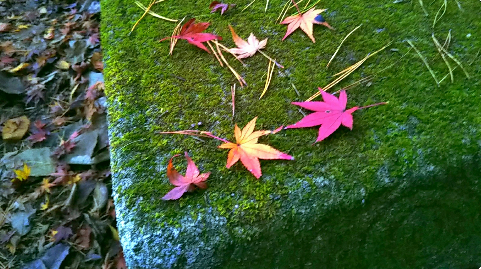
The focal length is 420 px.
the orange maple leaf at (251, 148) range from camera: 30.2 centimetres
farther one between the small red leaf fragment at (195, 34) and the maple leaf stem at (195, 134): The small red leaf fragment
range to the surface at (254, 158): 29.8 centimetres
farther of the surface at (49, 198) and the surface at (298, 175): The surface at (49, 198)
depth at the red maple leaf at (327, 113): 31.1 centimetres
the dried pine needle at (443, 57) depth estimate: 33.6 centimetres
